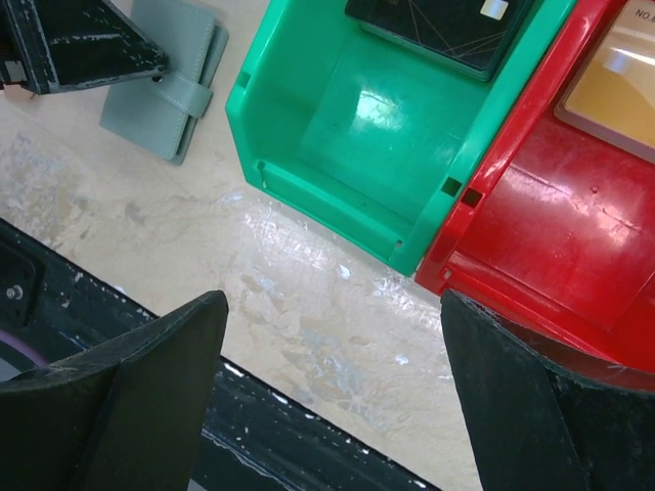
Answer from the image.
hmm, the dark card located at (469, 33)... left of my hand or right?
right

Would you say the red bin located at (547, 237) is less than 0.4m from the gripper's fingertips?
yes

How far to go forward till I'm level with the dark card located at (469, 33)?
approximately 0.134m

